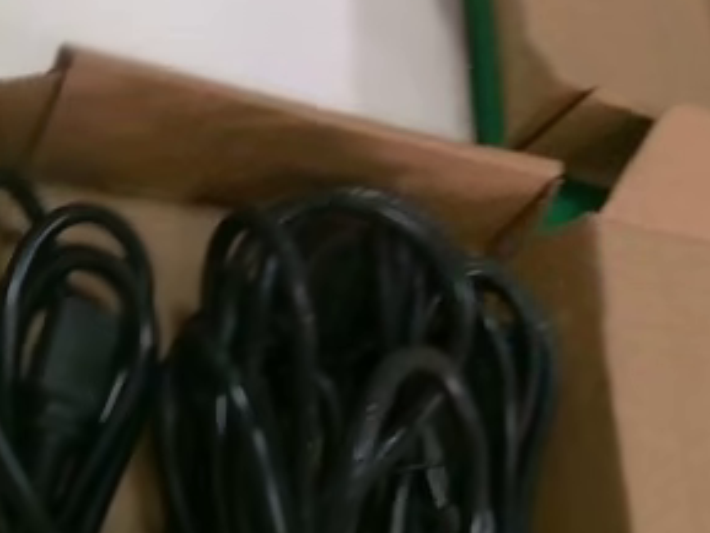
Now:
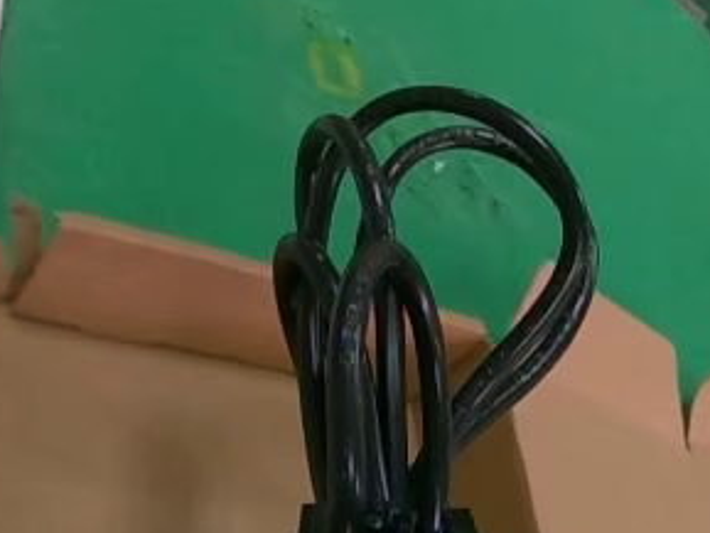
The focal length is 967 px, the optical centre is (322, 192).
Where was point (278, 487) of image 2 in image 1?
out of view
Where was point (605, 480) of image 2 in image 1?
out of view
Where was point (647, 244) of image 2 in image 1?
out of view
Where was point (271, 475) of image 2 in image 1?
out of view
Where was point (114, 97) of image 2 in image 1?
out of view
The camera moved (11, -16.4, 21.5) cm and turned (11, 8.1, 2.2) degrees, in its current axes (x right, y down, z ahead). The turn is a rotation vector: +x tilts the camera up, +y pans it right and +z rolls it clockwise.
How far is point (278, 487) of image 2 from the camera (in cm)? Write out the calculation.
Same point in image 1: out of view, so can't triangulate
Estimated depth: about 34.7 cm
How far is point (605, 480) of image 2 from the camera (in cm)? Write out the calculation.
Same point in image 1: out of view, so can't triangulate
Estimated depth: about 38.7 cm
